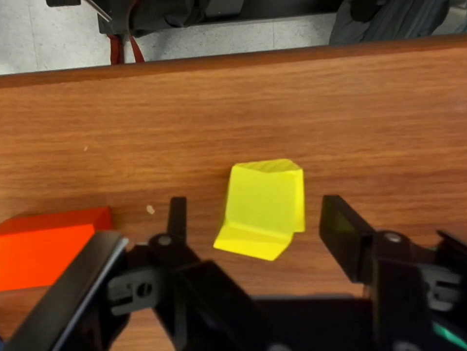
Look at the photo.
Grasp planning: width of the yellow triangular block at <261, 201>? Answer: 1.5 inches
Distance of the orange-red block at <40, 251> relative to the yellow triangular block at <261, 201>? Answer: 4.4 inches
In this picture, how far from the camera is the orange-red block at <40, 251>? Answer: 6.9 inches
Where along the depth axis is the yellow triangular block at <261, 201>, counting from the camera? Answer: 6.6 inches
